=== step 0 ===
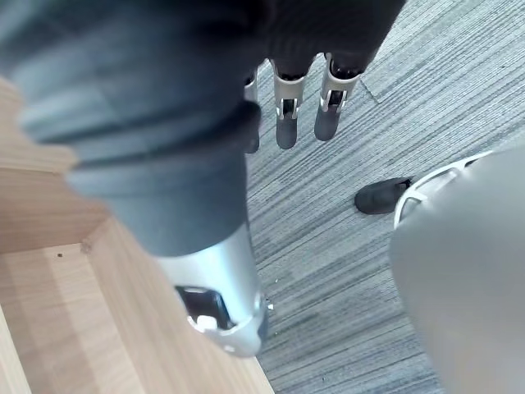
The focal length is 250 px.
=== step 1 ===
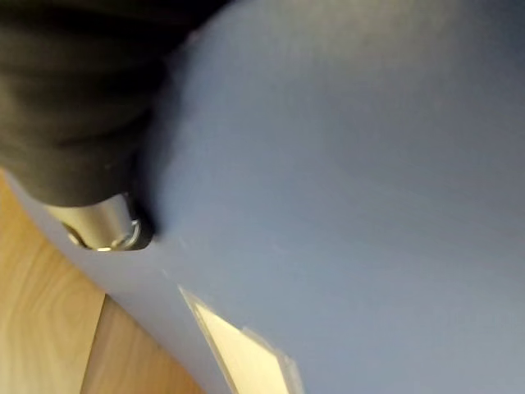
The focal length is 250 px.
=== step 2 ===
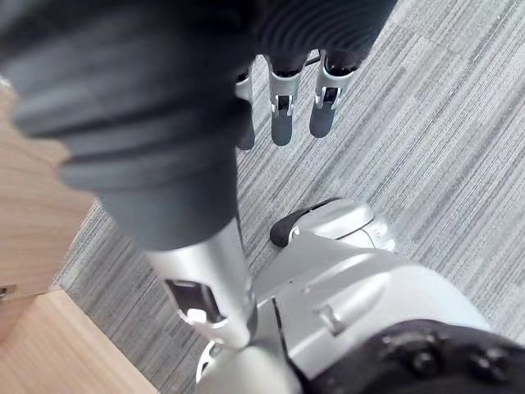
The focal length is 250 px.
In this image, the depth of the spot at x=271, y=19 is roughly 2.3 inches.
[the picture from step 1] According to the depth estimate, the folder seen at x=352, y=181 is 1.5 inches from the camera.
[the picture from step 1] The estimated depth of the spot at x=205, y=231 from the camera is 2.8 inches.
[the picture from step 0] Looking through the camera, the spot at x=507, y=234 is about 3.9 inches away.
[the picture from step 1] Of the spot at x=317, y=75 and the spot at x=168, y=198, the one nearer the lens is the spot at x=317, y=75.
